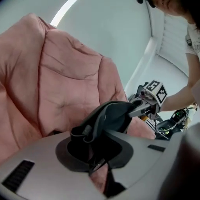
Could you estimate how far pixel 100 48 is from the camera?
43.9 cm

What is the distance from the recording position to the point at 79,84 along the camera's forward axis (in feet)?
0.982

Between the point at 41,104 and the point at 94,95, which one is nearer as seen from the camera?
the point at 41,104

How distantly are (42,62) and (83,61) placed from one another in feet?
0.627

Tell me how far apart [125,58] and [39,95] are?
1.117 metres

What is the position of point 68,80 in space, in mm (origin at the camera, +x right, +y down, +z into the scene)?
(-148, -96, 250)

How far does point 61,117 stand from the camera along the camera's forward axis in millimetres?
209

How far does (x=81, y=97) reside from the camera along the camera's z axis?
30.8cm

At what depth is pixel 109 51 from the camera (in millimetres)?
529

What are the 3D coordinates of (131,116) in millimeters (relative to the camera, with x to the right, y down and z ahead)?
(123, 64, 218)

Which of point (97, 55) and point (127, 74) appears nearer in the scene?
point (97, 55)

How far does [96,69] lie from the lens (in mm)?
373

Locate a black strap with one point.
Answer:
(97, 156)

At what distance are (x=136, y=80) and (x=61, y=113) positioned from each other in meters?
1.856

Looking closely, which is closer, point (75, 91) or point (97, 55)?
point (75, 91)

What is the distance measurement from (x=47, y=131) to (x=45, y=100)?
0.374 feet

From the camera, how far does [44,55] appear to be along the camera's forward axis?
128 mm

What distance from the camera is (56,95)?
0.196 metres
